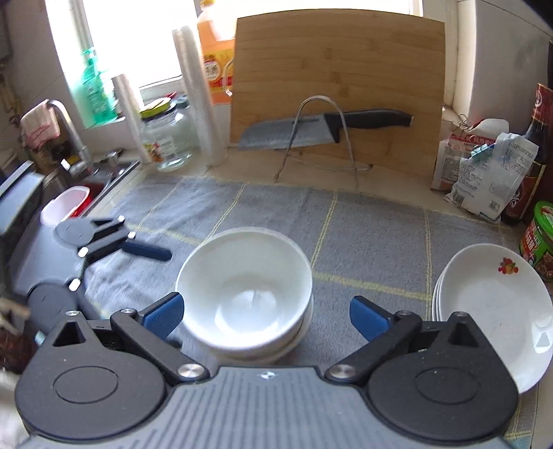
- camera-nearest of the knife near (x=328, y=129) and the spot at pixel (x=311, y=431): The spot at pixel (x=311, y=431)
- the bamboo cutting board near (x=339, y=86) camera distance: 32.4 centimeters
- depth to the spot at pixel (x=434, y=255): 28.0 centimeters
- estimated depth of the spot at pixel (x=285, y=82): 36.0 centimeters
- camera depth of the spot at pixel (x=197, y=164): 53.0 centimeters
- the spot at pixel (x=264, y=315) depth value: 22.2 centimeters
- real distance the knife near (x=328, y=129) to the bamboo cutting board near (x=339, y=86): 7.0 centimeters
